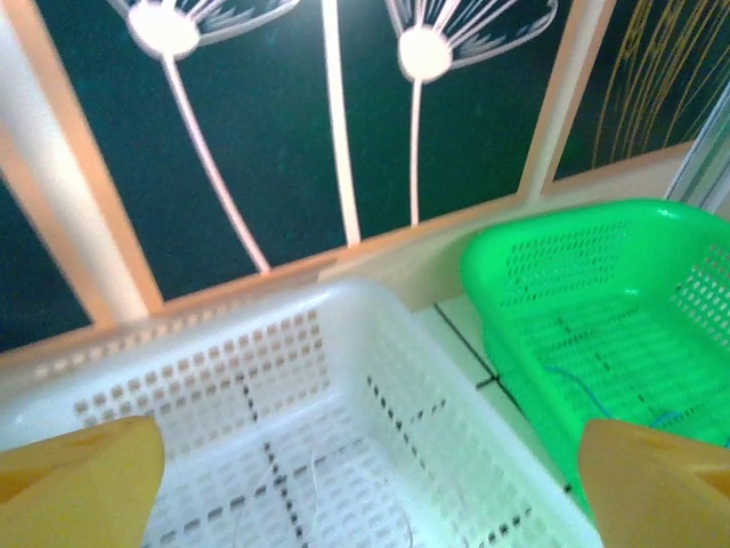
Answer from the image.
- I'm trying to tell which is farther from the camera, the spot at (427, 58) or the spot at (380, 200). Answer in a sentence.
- The spot at (380, 200), it's more distant.
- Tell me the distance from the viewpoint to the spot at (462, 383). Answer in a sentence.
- It's about 27.1 cm away.
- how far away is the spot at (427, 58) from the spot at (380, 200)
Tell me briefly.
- ~10.1 cm
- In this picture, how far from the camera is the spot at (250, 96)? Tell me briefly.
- 24.4 cm, roughly.
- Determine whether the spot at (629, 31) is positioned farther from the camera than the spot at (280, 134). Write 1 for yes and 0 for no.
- 1
